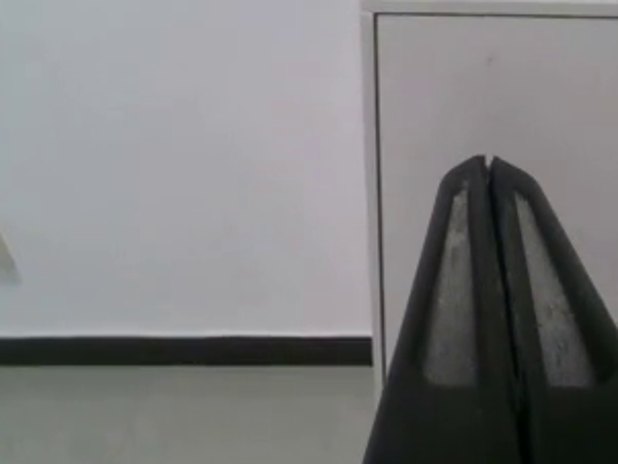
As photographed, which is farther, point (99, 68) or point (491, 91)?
point (99, 68)

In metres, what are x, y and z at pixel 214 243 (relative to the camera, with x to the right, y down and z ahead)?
(-0.125, 0.015, 0.966)

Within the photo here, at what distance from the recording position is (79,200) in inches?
36.85

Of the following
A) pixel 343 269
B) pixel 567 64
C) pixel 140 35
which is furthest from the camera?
pixel 343 269

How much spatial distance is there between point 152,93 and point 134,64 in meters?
0.038

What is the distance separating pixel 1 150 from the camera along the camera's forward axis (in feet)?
2.945

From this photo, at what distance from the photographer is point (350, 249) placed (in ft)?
3.109

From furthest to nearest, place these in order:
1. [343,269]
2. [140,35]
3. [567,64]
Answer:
[343,269] > [140,35] > [567,64]

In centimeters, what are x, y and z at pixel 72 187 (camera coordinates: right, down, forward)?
(-29.5, -5.8, 92.4)

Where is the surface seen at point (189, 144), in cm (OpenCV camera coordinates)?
(-14.1, -10.7, 85.7)

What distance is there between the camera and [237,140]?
843 mm

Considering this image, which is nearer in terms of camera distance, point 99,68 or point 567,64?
point 567,64

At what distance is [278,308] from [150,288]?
0.185 metres

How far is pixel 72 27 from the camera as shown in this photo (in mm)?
771

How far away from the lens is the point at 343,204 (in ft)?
2.931

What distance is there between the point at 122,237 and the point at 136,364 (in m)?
0.267

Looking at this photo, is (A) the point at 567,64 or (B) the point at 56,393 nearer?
(A) the point at 567,64

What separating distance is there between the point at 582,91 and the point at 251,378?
792 mm

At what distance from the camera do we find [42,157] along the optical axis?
895mm

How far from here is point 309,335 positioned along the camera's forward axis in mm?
1073

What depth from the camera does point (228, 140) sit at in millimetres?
845

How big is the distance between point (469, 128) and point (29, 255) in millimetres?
741

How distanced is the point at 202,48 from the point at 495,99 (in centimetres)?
40.9
